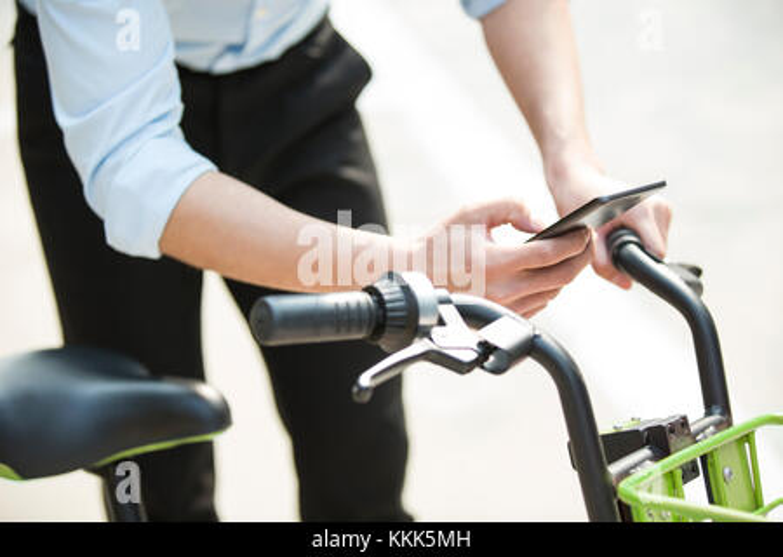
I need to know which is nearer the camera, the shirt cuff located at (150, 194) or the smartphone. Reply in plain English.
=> The smartphone, it seems.
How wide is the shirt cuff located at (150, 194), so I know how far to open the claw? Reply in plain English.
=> 0.07 meters, roughly.
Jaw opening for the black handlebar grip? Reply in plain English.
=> Around 0.04 meters, I'd say.
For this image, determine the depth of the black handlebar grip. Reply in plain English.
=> About 1.20 meters from the camera.
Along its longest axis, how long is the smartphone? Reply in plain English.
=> Around 0.13 meters, longest side.
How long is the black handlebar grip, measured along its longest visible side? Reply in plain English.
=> 0.10 meters.
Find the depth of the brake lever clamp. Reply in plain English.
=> That's 1.24 meters.
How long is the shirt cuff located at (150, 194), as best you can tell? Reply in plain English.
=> Best guess, 0.13 meters.
